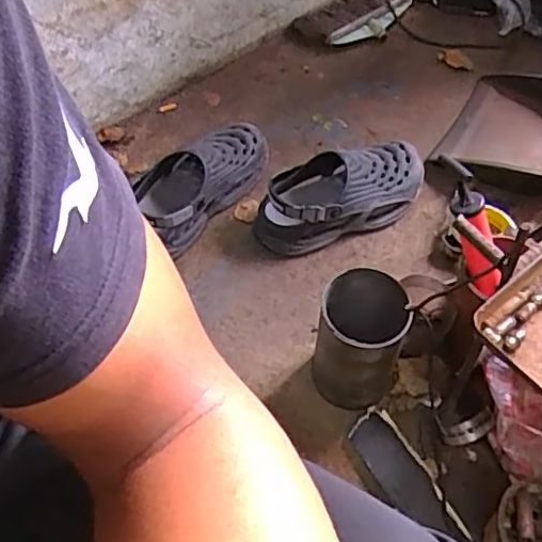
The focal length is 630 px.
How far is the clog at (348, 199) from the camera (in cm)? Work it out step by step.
Edges: (252, 225), (424, 166)
Physical size ≈ 27.0 cm
Apparent size = √((424 − 252)² + (225 − 166)²) = 182 px
Distance = focal length × physical size / apparent size = 630 × 27.0 / 182 = 93.5 cm
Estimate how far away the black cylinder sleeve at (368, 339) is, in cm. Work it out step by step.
Edges: (382, 271), (339, 407)
Physical size ≈ 16.6 cm
Apparent size = √((382 − 339)² + (407 − 271)²) = 143 px
Distance = focal length × physical size / apparent size = 630 × 16.6 / 143 = 73.1 cm
